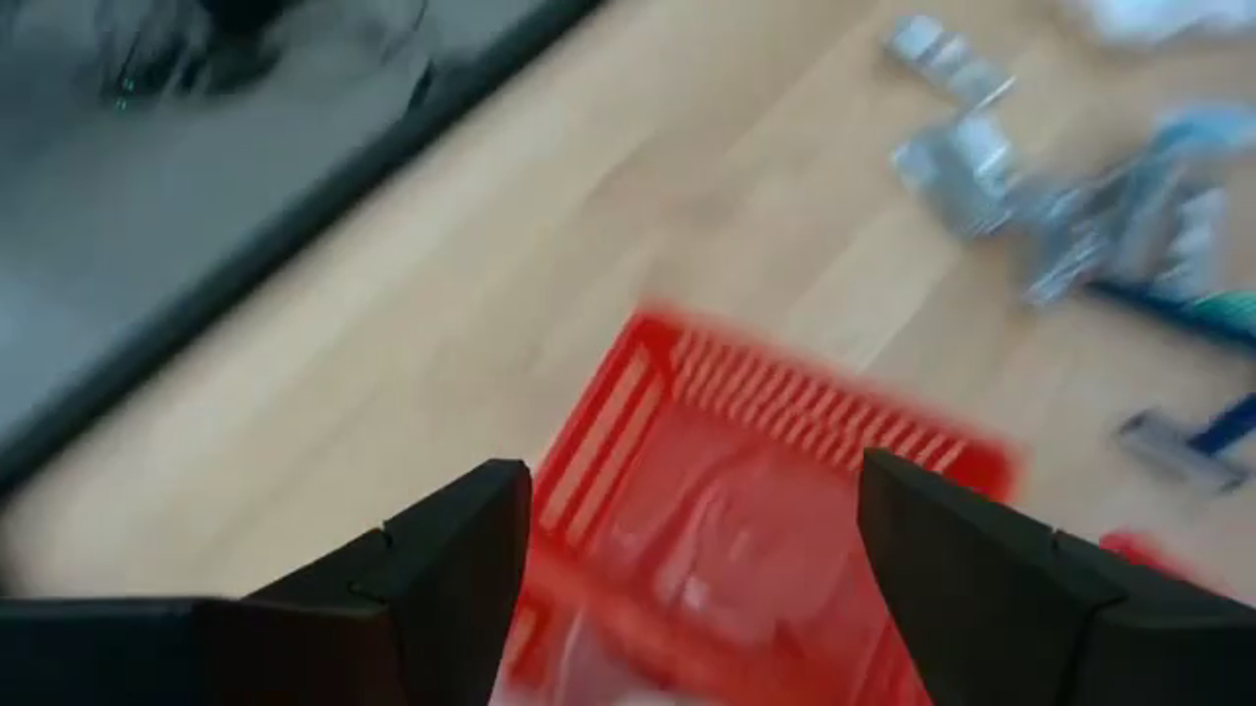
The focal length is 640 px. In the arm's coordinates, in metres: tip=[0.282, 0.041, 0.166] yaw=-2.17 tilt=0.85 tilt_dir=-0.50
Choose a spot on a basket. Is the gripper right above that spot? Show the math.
Basket: pixel (695, 550)
Spot straight below the gripper: (704, 604)
Offset right in the image ≈ -0.004 m
Offset up in the image ≈ 0.023 m
Image right, in the arm's axes = (cos(yaw), sin(yaw)) = (cos(-2.17), sin(-2.17)) = (-0.564, -0.826)
Image up, in the arm's axes = (-sin(yaw), cos(yaw)) = (0.826, -0.564)
Move = offset right × image right + offset up × image up = -0.004 × (-0.564, -0.826) + 0.023 × (0.826, -0.564) = (0.021, -0.010) m
Target = tip + move = (0.282, 0.041) + (0.021, -0.010) = (0.303, 0.031) m
Length of the move = √(0.021² + (-0.010)²) = 0.023 m
Lined up (within 0.02 m)? 0.023 ≥ 0.02, so no
